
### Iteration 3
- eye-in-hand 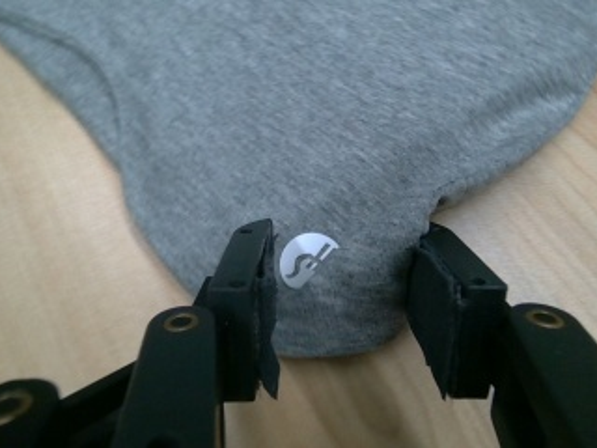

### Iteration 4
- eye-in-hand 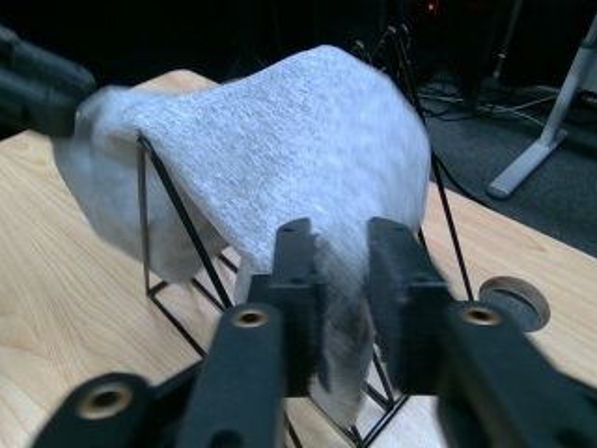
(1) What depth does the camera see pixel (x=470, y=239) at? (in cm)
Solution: 34.4 cm
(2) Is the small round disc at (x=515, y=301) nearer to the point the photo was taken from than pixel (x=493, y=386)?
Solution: no
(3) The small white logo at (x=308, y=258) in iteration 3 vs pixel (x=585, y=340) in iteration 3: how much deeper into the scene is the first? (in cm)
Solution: 5.0 cm
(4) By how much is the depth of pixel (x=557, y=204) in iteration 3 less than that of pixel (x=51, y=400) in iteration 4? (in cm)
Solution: 11.2 cm
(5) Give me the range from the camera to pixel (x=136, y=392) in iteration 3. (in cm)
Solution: 5.4 cm
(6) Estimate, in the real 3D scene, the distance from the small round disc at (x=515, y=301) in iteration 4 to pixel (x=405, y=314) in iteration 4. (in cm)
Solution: 28.3 cm
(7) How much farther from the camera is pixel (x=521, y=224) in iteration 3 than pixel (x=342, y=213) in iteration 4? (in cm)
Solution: 2.7 cm
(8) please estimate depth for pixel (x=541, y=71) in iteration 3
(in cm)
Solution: 15.6 cm
